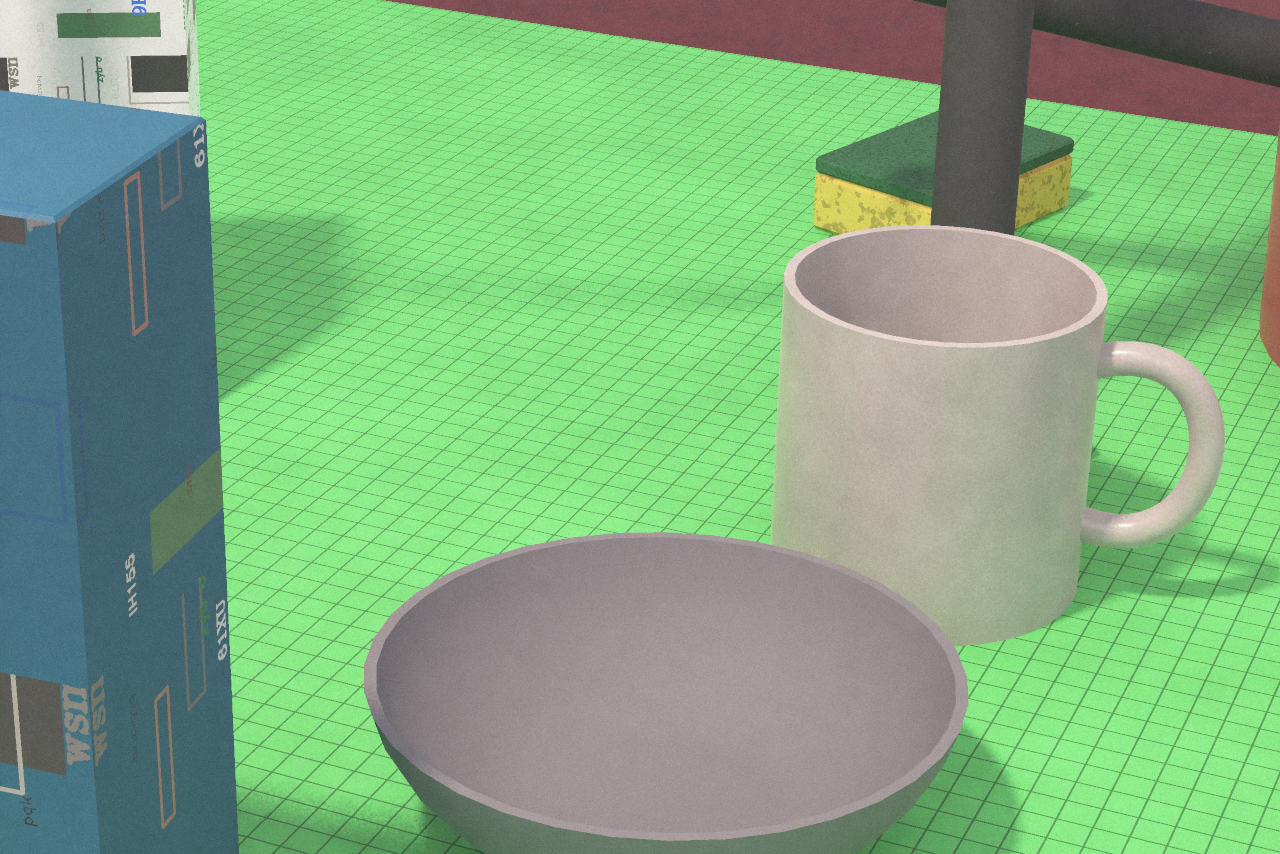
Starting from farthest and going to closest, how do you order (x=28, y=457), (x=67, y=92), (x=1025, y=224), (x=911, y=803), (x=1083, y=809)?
(x=1025, y=224) > (x=67, y=92) > (x=1083, y=809) > (x=911, y=803) > (x=28, y=457)

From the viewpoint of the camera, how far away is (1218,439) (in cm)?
76.0

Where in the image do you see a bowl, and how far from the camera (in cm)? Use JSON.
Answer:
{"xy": [664, 699], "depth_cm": 71.9}

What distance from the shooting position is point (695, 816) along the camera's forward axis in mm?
676

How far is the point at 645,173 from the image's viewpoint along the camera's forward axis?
1.108 m

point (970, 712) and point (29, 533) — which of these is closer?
point (29, 533)

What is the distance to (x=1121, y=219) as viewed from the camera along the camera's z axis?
3.523 ft

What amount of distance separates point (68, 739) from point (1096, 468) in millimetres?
426

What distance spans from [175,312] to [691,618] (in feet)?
0.749

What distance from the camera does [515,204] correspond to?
1.072m

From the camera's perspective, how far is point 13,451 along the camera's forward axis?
20.03 inches

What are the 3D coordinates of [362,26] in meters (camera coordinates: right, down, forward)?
(-0.130, -0.188, 1.281)

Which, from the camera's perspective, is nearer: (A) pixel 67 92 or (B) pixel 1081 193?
(A) pixel 67 92

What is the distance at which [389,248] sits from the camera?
1.027 metres

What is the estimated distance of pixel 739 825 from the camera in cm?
67.3

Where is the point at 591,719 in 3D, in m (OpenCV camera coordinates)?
(-0.013, 0.076, 0.713)

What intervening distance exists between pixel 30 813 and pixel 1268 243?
22.06 inches

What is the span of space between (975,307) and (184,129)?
0.339m
